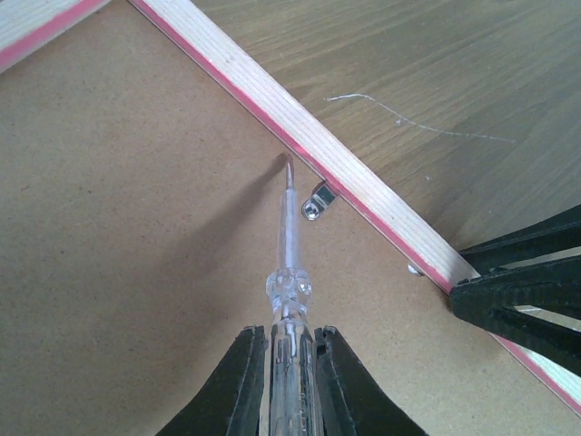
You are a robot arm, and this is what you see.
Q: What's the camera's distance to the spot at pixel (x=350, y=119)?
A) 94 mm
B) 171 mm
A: B) 171 mm
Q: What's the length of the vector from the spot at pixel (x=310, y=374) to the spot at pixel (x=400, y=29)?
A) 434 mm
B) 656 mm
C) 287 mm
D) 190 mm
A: D) 190 mm
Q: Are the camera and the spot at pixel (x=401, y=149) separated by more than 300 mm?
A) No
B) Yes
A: A) No
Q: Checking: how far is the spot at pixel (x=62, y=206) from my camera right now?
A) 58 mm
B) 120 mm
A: B) 120 mm
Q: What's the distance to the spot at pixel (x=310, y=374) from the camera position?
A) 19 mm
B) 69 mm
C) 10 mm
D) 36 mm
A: B) 69 mm
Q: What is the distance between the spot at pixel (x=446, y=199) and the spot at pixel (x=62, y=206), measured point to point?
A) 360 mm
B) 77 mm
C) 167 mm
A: C) 167 mm
